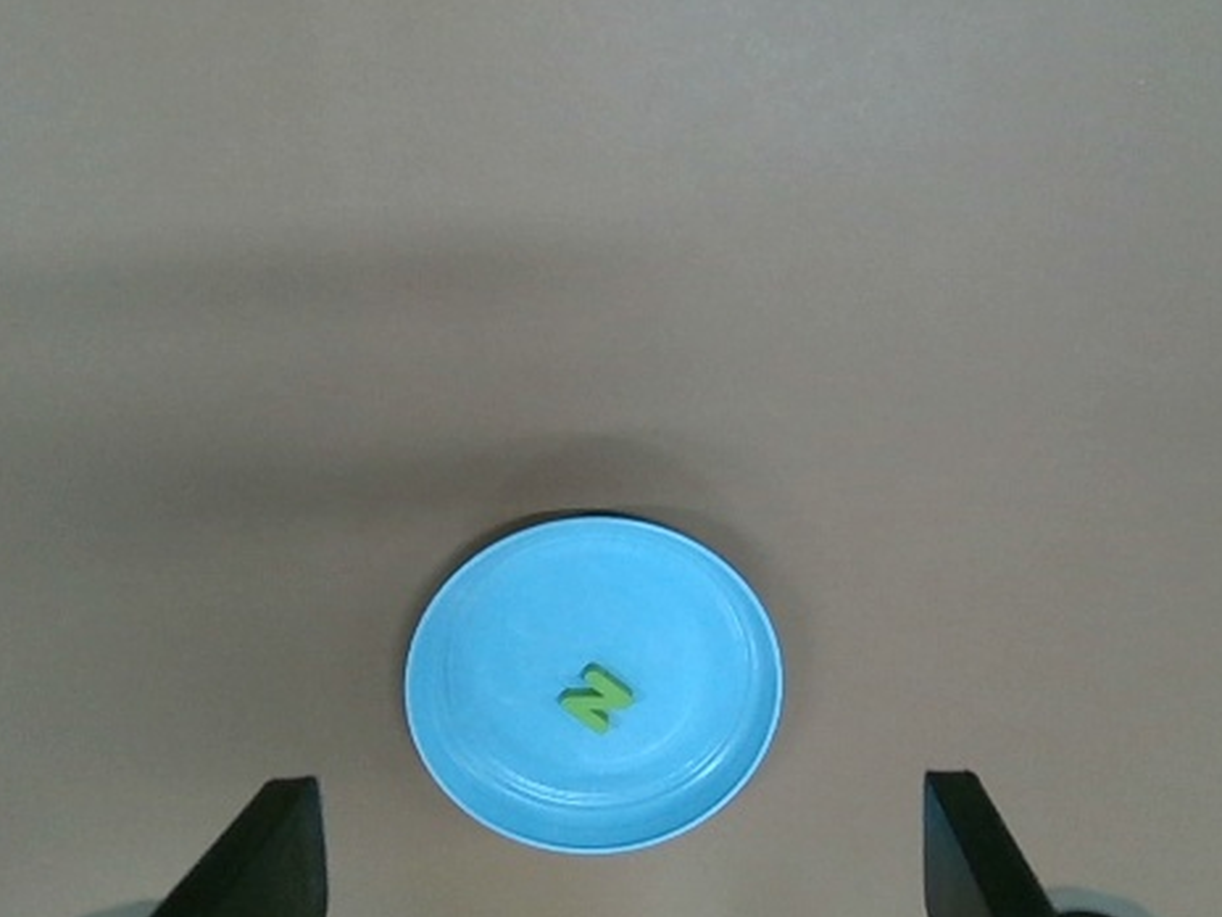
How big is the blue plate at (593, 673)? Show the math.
True size ≈ 19.8 cm
Opposite edges: (404, 685), (780, 685)
Size in pixels = 780 - 404 = 376 px
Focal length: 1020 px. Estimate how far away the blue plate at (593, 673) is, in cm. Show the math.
Depth = focal length × true size / size in pixels = 1020 × 19.8 / 376 = 53.7 cm
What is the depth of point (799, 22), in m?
0.48
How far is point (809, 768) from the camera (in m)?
0.58
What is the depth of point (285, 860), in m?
0.13
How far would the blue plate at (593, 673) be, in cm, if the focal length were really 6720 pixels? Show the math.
Depth = focal length × true size / size in pixels = 6720 × 19.8 / 376 = 353.9 cm
